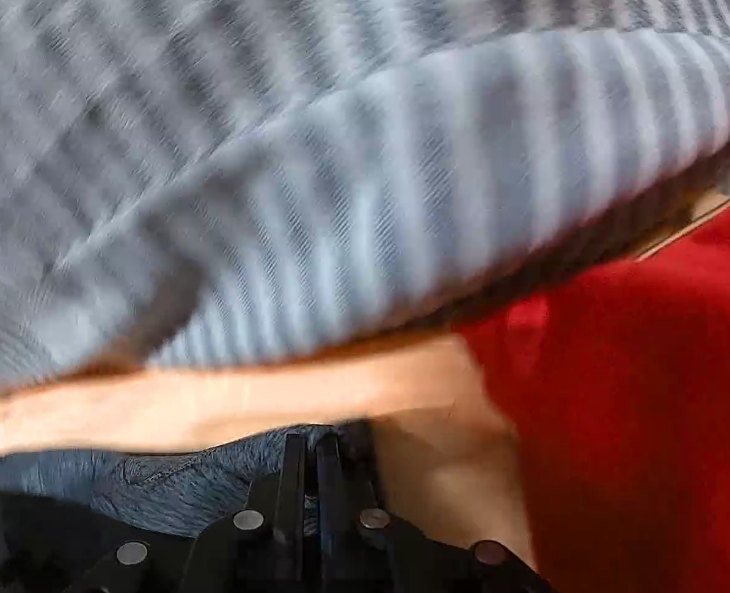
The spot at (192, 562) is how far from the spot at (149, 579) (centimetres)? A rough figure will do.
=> 1 cm.
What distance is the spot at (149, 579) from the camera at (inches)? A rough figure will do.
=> 2 in.
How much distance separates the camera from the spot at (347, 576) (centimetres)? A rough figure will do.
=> 6 cm.
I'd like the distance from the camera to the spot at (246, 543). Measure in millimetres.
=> 61 mm.
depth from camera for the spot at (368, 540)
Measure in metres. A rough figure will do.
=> 0.07 m.
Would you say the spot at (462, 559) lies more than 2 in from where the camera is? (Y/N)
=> Y.
